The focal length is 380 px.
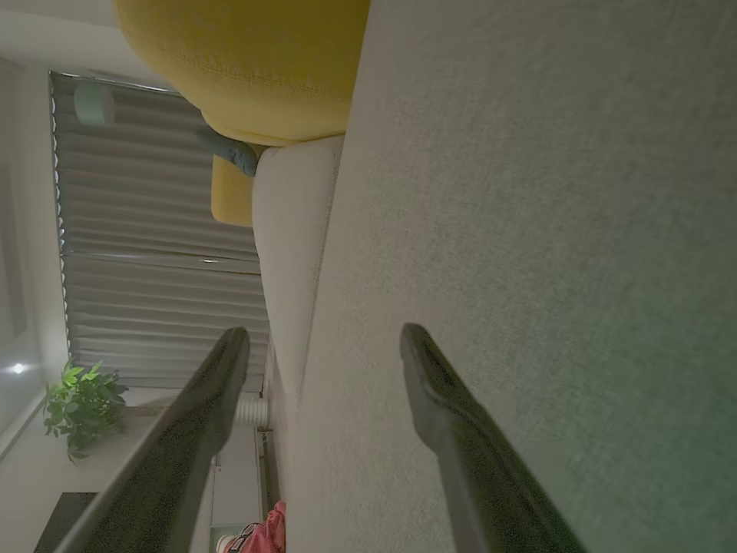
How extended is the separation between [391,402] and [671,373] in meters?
0.143

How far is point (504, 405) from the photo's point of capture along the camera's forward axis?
0.145 meters

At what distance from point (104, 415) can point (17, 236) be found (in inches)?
70.29

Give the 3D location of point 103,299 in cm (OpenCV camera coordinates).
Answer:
(-269.2, 22.6, 352.0)

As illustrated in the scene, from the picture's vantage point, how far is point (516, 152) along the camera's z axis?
153mm

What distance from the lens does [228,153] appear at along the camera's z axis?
232.9 centimetres

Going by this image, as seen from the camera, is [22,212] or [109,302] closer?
[22,212]

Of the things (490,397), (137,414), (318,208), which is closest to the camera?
(490,397)

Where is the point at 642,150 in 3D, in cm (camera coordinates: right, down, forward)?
(7.3, -3.3, 11.1)

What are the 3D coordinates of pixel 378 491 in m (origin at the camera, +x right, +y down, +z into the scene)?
(0.006, 0.132, 0.224)

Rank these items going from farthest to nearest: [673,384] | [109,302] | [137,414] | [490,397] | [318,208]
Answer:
1. [109,302]
2. [137,414]
3. [318,208]
4. [490,397]
5. [673,384]

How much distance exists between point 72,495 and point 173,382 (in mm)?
1602

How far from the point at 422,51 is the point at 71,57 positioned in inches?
118.48

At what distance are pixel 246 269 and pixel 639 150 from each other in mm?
3999

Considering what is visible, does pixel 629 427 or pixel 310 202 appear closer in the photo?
pixel 629 427

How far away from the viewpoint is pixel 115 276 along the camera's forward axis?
3.497 metres

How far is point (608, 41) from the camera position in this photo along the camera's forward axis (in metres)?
0.123

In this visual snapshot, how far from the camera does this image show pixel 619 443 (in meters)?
0.109

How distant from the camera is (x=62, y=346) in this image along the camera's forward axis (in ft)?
11.251

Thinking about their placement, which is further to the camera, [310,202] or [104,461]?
[104,461]

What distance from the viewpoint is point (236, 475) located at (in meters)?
2.659

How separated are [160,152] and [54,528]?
311.2 cm

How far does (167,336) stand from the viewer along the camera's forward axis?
3808 millimetres
